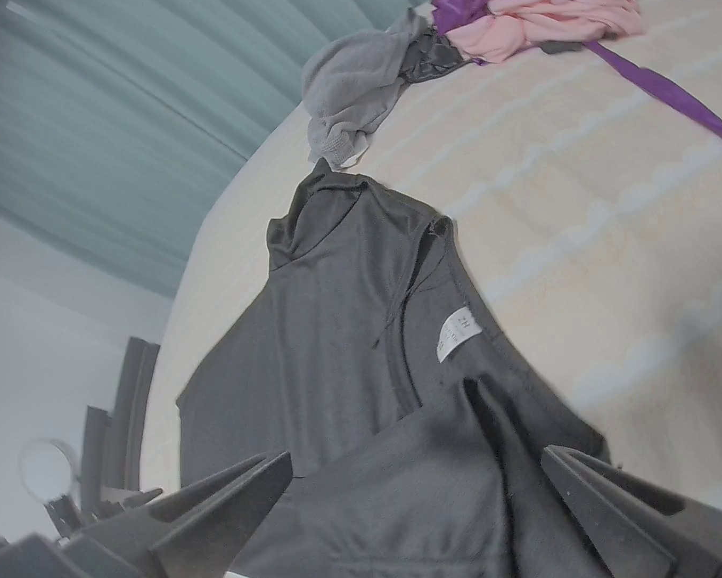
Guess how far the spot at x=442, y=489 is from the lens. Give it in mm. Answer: ~112mm
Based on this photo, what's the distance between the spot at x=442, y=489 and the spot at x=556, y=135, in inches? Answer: ~9.8in
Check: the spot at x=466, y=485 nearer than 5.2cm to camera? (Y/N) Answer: N
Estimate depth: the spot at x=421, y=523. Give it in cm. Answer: ~11.0cm
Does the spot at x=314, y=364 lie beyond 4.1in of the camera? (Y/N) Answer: Y
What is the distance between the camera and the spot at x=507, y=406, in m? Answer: ~0.114m
